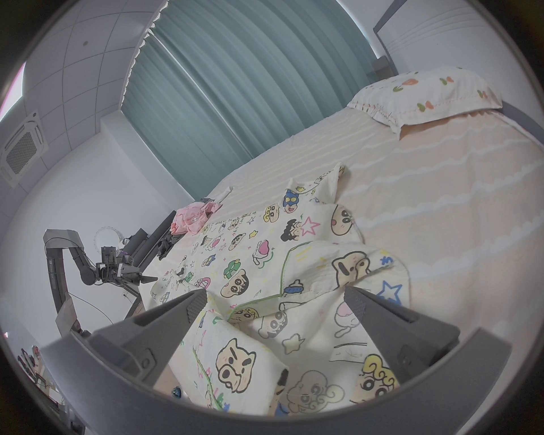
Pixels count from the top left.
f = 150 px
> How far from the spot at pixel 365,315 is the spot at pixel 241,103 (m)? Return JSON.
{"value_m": 1.793}
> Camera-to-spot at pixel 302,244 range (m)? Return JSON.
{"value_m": 0.153}
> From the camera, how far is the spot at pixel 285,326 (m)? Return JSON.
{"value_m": 0.129}
